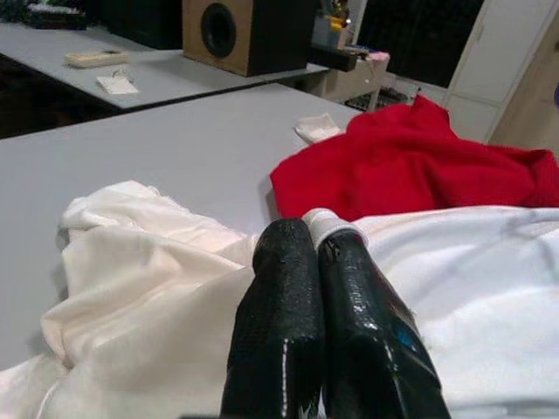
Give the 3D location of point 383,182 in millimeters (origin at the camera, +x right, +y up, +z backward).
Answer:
(94, 28, -328)

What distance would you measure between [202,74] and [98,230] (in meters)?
0.607

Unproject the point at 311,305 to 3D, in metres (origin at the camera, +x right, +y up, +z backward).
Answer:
(0.005, -0.016, -0.062)

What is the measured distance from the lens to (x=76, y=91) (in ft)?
1.899

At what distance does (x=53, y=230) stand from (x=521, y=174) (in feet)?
1.295

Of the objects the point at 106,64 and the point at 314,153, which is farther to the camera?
the point at 106,64

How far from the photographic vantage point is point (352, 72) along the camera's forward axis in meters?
1.126

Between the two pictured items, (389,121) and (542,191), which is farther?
(389,121)

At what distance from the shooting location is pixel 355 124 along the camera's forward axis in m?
0.559

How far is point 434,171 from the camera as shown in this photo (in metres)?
0.321

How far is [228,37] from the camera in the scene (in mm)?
784

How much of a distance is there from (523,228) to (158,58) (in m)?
0.797

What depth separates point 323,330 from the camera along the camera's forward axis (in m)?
0.061

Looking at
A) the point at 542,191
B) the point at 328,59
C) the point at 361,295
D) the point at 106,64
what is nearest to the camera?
the point at 361,295

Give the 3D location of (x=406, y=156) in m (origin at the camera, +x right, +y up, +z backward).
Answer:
(0.118, 0.054, -0.338)

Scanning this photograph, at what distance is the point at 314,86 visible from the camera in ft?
3.360

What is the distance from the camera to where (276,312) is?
6.0cm

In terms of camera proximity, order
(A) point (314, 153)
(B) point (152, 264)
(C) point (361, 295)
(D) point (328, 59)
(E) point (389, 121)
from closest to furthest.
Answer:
(C) point (361, 295) < (B) point (152, 264) < (A) point (314, 153) < (E) point (389, 121) < (D) point (328, 59)

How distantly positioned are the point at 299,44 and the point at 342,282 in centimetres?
93.0

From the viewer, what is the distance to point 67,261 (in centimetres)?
23.0

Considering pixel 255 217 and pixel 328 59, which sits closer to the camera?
pixel 255 217

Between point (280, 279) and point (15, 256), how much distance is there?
26.9 cm

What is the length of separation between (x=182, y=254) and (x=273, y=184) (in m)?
0.174
